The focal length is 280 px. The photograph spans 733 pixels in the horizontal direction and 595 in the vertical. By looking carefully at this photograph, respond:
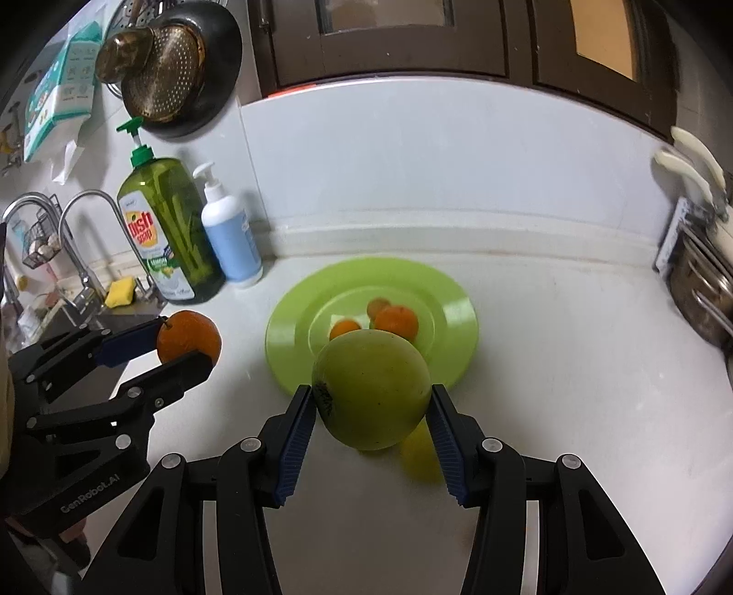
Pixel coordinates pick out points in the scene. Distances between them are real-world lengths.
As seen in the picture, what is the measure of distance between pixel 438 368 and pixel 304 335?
0.472ft

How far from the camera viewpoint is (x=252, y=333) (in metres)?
0.319

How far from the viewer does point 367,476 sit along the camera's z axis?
0.640 ft

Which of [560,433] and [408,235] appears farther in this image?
[408,235]

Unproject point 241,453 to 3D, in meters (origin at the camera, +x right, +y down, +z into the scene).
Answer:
(-0.037, 0.040, 0.069)

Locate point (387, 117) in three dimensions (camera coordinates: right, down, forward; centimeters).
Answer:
(2.1, -24.4, 28.6)

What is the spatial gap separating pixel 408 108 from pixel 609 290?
0.382 metres

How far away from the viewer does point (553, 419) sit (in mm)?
205

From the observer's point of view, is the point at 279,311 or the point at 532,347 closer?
the point at 532,347

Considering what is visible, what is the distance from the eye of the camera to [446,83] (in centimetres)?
24.4

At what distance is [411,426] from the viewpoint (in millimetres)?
99

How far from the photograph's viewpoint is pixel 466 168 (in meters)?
0.322

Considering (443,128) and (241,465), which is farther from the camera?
(443,128)

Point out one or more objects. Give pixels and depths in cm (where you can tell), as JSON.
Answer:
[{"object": "plate", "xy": [293, 321], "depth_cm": 30.6}, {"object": "tap", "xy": [86, 273]}, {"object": "green apple", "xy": [372, 396], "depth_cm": 9.2}]

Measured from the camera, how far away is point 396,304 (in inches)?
12.69

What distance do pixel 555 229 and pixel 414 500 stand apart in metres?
0.405

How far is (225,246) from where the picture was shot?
1.089ft

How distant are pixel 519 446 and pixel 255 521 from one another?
221mm
